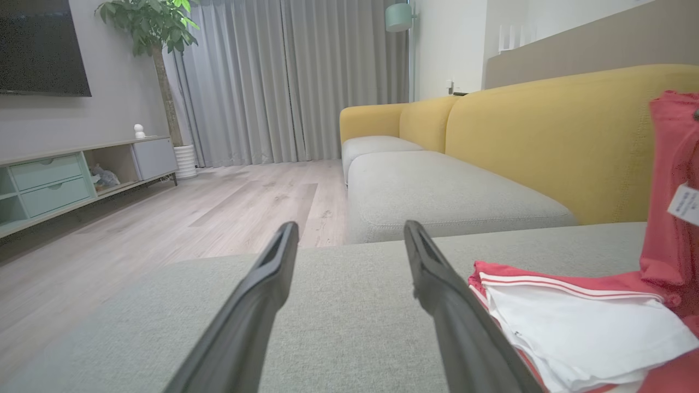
the point at column 264, row 66 vs the point at column 347, row 143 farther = The point at column 264, row 66
the point at column 639, row 140 to the point at column 264, row 66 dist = 3.7m
the point at column 639, row 140 distance from viewpoint = 0.6m
the point at column 134, row 52 depth (from camera) = 2.6m
real distance the point at column 302, row 353 to the point at column 347, row 143 = 2.3m
estimated depth of the point at column 329, row 84 = 3.4m
estimated depth of the point at column 158, row 65 = 2.7m
